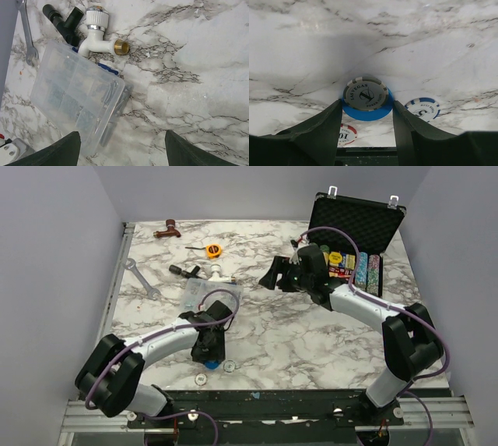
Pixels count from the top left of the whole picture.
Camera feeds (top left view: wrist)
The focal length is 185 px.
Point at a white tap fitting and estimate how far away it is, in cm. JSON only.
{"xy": [98, 37], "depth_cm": 31.5}
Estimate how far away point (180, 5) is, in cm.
25.5
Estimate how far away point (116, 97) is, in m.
0.267
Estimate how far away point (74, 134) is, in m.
0.136
